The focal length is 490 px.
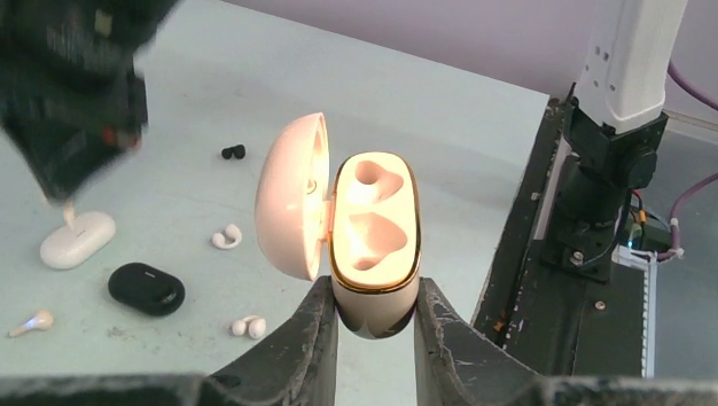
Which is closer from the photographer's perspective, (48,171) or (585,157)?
(48,171)

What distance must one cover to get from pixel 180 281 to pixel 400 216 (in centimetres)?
37.5

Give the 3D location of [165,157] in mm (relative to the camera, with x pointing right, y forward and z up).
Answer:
(-219, 578, 51)

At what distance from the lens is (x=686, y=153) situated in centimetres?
65.4

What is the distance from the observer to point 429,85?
0.740 m

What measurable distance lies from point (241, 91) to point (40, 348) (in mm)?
408

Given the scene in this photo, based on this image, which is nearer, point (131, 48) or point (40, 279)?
point (131, 48)

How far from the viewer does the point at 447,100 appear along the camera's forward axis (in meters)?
0.715

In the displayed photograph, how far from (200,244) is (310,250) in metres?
0.398

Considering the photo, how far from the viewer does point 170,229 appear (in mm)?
498

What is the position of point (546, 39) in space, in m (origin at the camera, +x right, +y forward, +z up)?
(0.288, 0.750, 0.250)

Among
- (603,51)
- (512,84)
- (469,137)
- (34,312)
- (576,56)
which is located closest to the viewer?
(603,51)

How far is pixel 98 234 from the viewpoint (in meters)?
0.462

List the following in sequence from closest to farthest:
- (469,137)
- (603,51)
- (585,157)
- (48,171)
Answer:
(48,171) → (603,51) → (585,157) → (469,137)

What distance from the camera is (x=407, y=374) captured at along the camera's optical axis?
397 mm

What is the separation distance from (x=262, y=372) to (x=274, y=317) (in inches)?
14.38

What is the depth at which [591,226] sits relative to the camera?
514 mm

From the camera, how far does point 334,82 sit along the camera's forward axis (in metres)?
0.727

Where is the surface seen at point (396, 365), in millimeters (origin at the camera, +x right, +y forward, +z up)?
(31, 402, -135)

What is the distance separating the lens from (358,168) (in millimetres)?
145

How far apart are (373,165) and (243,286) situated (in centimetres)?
33.8

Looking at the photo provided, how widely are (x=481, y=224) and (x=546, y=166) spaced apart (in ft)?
0.509

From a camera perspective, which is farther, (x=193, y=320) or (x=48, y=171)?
(x=193, y=320)
